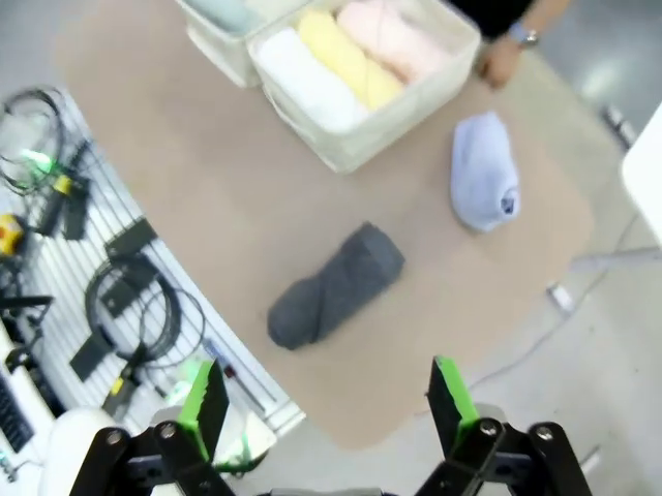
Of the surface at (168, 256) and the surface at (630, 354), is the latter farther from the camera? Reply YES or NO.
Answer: YES
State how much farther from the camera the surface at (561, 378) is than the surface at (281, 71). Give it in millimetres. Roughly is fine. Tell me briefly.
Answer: 934 mm behind.
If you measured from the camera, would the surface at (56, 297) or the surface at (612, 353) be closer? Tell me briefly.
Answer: The surface at (56, 297) is closer to the camera.
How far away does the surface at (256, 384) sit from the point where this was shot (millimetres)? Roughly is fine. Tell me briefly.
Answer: 683 mm.
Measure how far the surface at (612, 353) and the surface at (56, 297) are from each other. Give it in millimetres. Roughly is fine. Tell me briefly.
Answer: 2152 mm
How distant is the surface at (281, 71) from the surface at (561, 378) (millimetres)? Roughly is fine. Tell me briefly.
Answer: Somewhere around 1657 mm.
